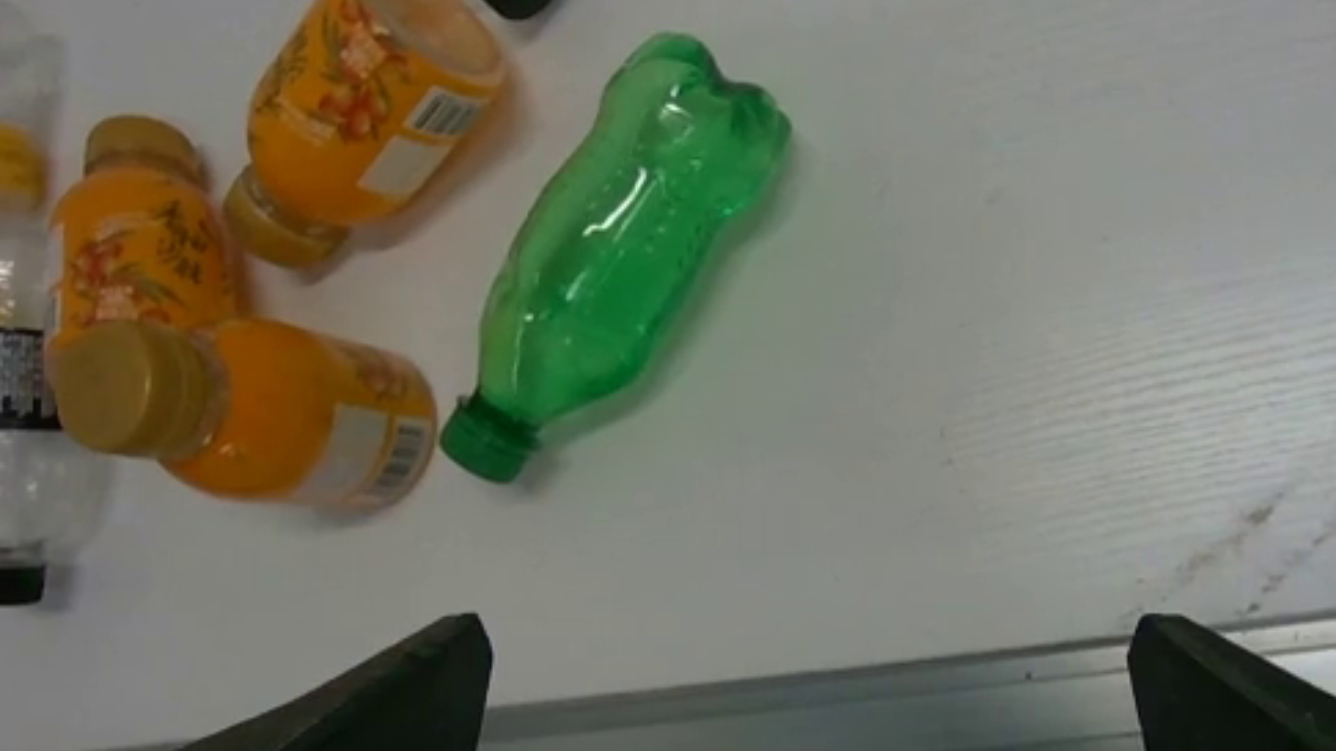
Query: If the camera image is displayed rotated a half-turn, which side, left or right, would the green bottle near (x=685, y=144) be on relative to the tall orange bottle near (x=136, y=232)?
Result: Left.
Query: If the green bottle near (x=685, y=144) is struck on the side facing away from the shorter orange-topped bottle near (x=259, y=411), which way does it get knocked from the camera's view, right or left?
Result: Left.
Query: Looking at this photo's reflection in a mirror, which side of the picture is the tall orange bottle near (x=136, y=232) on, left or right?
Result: Right.
